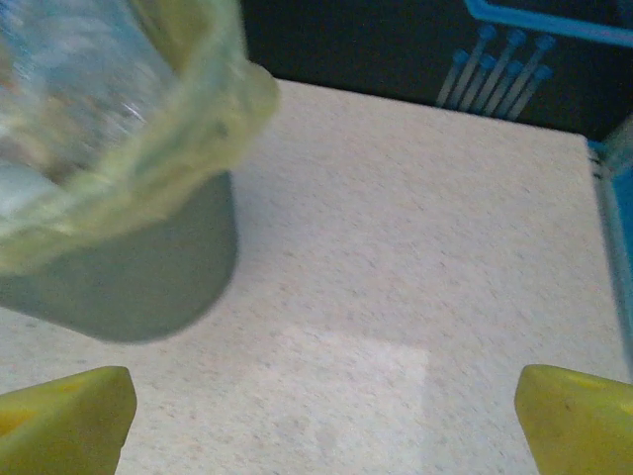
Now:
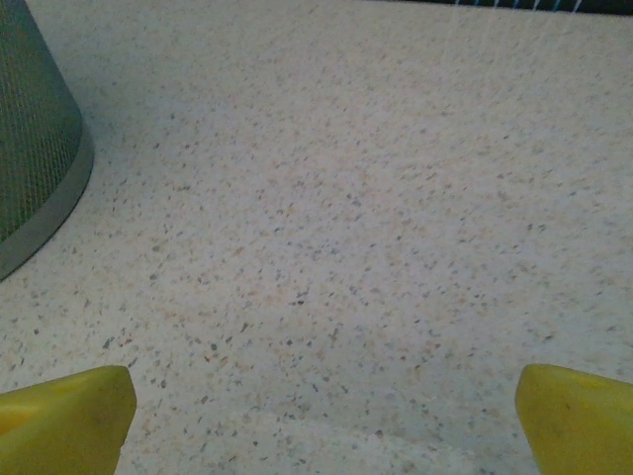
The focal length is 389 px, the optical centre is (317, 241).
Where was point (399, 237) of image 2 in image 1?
[392, 287]
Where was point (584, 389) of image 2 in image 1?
on the gripper
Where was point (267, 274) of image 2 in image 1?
[335, 304]
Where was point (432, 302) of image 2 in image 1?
[404, 319]
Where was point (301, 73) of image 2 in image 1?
[342, 171]
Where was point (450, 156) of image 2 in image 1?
[420, 239]
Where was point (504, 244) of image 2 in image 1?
[439, 292]
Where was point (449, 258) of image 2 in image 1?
[414, 298]
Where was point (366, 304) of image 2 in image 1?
[377, 319]
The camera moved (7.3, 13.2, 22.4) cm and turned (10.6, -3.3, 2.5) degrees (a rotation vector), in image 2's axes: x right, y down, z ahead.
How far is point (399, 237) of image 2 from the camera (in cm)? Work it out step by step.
In image 1: (392, 287)
Lens distortion: small
Without the rotation = (392, 287) rotated by (-10.6, 3.3, -2.5) degrees = (423, 360)
Shift in y = 360 − 237 = 123 px
Pixels from centre = 360 − 241 = 119 px
Depth = (focal length × move down − pixels from centre × move ahead) ÷ shift = (389 × 13.2 − 119 × 22.4) ÷ 123 = (5134.8 − 2665.6) ÷ 123 = 2469.2 ÷ 123 = 20.1 cm
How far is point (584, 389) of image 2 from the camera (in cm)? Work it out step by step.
In image 1: it moves with the camera, so can't triangulate
Depth ≈ 7.5 cm
